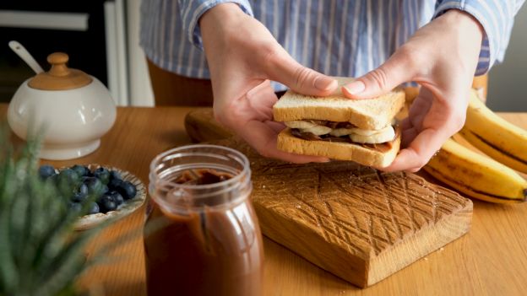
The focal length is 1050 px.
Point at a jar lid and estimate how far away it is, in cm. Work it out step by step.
Location: (59, 75)
Endpoints: (29, 80), (89, 75)
Size in the image = sqrt((89 - 29)^2 + (80 - 75)^2) = 60 px
True size: about 6.4 cm
Distance from the camera = focal length * true size / size in the image = 1050 * 6.4 / 60 = 112.0 cm
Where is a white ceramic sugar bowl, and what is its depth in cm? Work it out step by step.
Location: (62, 110)
Endpoints: (15, 93), (111, 127)
Size in the image = sqrt((111 - 15)^2 + (127 - 93)^2) = 102 px
True size: about 10.9 cm
Distance from the camera = focal length * true size / size in the image = 1050 * 10.9 / 102 = 112.2 cm
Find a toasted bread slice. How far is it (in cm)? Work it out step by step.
Location: (340, 107)
Endpoints: (273, 107), (401, 107)
Size in the image = 401 - 273 = 128 px
True size: about 12.5 cm
Distance from the camera = focal length * true size / size in the image = 1050 * 12.5 / 128 = 102.5 cm
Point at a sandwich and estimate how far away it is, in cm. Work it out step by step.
Location: (340, 126)
Endpoints: (274, 120), (399, 130)
Size in the image = sqrt((399 - 274)^2 + (130 - 120)^2) = 125 px
True size: about 12.3 cm
Distance from the camera = focal length * true size / size in the image = 1050 * 12.3 / 125 = 103.3 cm
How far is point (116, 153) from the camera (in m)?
1.169
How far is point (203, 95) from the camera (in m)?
1.334
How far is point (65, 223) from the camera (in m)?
0.741
